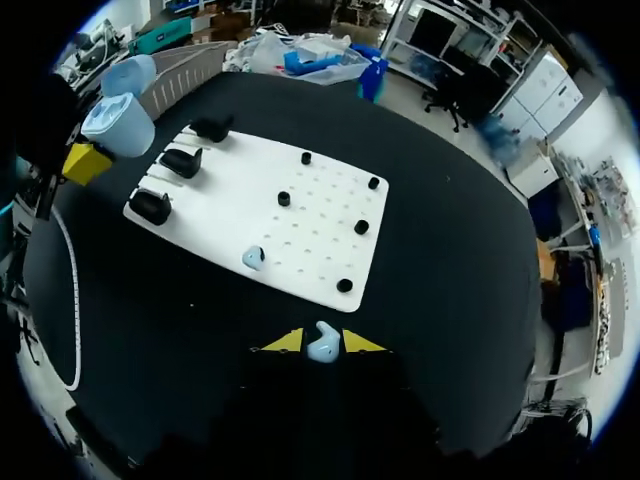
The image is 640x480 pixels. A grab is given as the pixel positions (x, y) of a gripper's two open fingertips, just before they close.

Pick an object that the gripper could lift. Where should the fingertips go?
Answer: [[158, 188], [203, 150]]

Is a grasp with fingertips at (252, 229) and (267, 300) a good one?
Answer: Yes

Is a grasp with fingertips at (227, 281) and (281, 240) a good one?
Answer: Yes

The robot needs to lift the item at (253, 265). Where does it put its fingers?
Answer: [[238, 260], [277, 265]]

